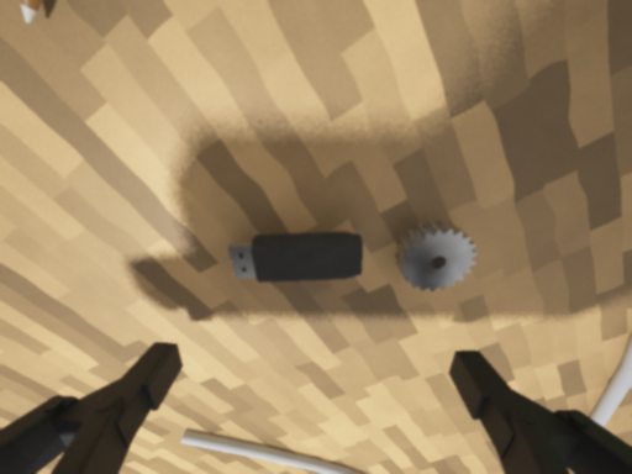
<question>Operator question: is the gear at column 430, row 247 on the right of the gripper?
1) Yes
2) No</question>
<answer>1)</answer>
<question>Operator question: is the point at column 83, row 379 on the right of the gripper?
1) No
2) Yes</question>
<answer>1)</answer>
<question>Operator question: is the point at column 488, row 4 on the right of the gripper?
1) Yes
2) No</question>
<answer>1)</answer>
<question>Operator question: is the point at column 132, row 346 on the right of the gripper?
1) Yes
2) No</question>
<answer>2)</answer>
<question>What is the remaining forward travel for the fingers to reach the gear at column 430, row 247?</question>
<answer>0.8cm</answer>
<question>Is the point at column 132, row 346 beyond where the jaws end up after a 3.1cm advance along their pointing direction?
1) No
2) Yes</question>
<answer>1)</answer>
